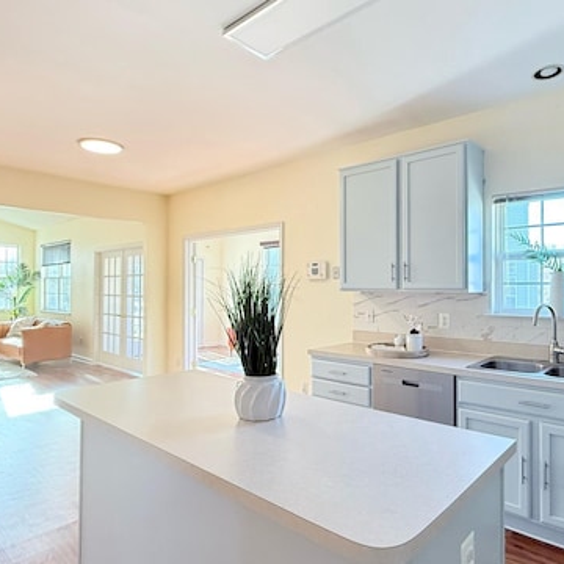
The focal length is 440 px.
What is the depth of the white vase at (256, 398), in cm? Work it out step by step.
Opposite edges: (233, 398), (285, 398)
Real size: about 17.2 cm
Size in pixels = 285 - 233 = 52 px
Depth = focal length * real size / size in pixels = 440 * 17.2 / 52 = 145.5 cm
